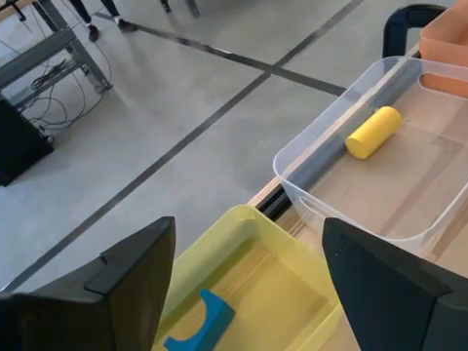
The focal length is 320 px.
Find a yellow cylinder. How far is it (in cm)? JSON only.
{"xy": [371, 132], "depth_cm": 34.8}
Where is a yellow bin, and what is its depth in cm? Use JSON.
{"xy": [278, 278], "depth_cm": 30.8}
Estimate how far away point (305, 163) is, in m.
0.346
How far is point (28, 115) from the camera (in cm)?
290.2
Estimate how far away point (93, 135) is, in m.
2.406
